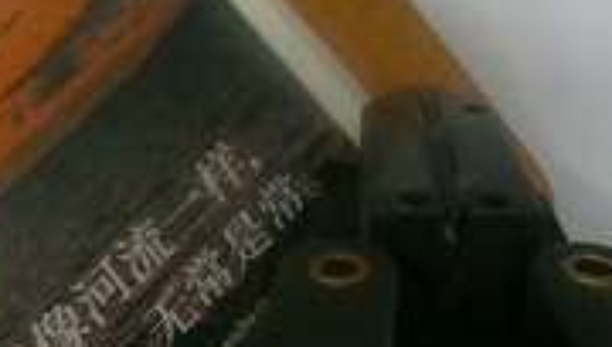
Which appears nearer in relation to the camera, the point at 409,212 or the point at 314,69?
the point at 409,212

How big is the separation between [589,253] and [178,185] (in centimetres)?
4.9

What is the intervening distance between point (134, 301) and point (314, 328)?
35 mm

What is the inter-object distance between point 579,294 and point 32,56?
0.229 feet

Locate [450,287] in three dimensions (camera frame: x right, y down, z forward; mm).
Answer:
(15, 12, 77)

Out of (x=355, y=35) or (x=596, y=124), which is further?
(x=596, y=124)

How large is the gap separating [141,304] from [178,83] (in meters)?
0.03

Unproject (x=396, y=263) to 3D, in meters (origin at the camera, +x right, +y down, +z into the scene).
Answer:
(0.009, 0.009, 0.078)

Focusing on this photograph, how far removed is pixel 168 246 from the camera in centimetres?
9.2

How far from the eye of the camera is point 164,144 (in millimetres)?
94

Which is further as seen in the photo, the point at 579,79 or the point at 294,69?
the point at 579,79

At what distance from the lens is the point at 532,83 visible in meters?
0.14

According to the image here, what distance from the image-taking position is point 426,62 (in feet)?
0.35

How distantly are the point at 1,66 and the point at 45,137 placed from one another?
0.01 m

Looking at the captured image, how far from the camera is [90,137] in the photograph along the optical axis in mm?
93

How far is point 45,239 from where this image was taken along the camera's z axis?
91mm

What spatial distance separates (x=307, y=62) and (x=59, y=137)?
0.107 ft

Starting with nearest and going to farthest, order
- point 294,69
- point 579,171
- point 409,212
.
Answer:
1. point 409,212
2. point 294,69
3. point 579,171

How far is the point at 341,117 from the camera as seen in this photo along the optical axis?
99 millimetres

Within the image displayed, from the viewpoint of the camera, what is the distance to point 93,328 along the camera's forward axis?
91 millimetres

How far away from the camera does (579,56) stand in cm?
14.5

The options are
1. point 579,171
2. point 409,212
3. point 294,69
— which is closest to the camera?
point 409,212

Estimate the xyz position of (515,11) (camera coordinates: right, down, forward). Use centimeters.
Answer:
(4.4, -3.4, 15.1)
